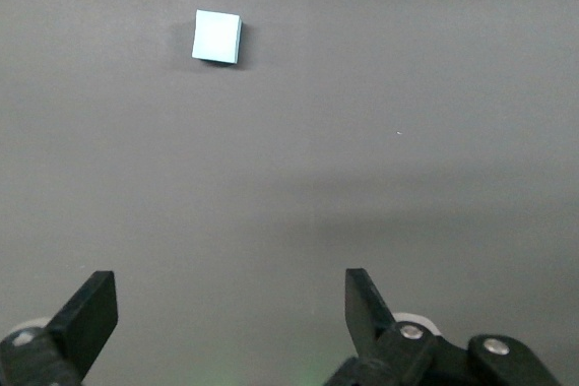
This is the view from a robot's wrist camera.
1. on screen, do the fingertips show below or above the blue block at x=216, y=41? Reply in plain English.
In the camera image, the fingertips are below the blue block at x=216, y=41.
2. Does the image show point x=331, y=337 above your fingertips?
No.
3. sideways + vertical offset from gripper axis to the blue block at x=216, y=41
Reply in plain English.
The sideways and vertical offset from the gripper's axis to the blue block at x=216, y=41 is 4.4 centimetres to the left and 17.1 centimetres up.
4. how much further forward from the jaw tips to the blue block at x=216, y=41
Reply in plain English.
The approach depth from the fingertips to the blue block at x=216, y=41 is about 37.9 centimetres.
